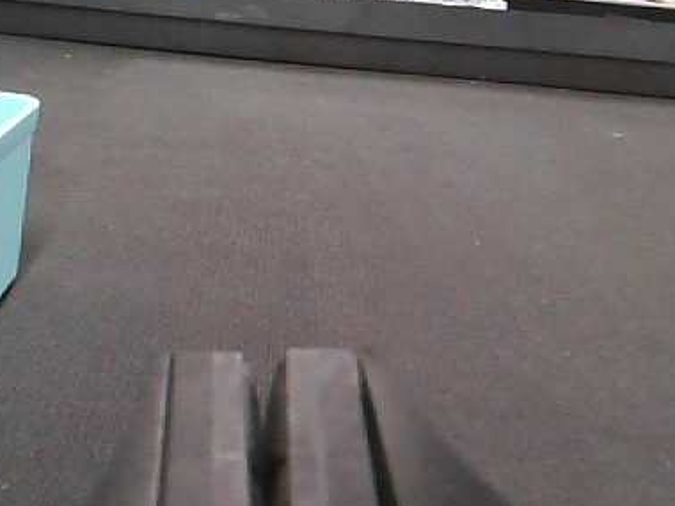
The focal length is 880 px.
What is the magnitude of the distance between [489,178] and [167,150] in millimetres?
261

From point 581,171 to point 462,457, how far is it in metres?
0.442

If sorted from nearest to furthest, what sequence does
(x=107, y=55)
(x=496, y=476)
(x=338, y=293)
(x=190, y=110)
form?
(x=496, y=476)
(x=338, y=293)
(x=190, y=110)
(x=107, y=55)

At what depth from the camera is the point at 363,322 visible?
484mm

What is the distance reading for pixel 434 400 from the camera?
0.426m

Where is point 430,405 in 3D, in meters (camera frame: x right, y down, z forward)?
(0.042, 0.070, 0.421)

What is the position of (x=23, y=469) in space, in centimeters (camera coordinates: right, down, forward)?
(-12.1, 8.3, 33.8)

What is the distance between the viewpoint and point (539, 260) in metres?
0.589

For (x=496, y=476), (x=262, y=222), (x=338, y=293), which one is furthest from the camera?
(x=262, y=222)

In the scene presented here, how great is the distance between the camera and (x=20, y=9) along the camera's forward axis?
0.971 m

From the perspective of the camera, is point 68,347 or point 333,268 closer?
point 68,347

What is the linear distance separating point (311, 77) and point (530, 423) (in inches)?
24.53

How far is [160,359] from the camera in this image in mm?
421

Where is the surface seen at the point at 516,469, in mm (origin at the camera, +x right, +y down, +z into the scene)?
(74, 90, 387)

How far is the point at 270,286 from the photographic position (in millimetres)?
506

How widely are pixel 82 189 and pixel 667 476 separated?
401 mm

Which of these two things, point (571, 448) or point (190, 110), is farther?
point (190, 110)

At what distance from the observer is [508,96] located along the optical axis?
3.225ft

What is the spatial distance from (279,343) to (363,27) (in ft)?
2.115

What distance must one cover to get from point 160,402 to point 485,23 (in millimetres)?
982

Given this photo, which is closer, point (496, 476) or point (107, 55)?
point (496, 476)

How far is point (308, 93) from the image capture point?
2.967 feet

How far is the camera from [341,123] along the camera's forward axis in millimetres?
820
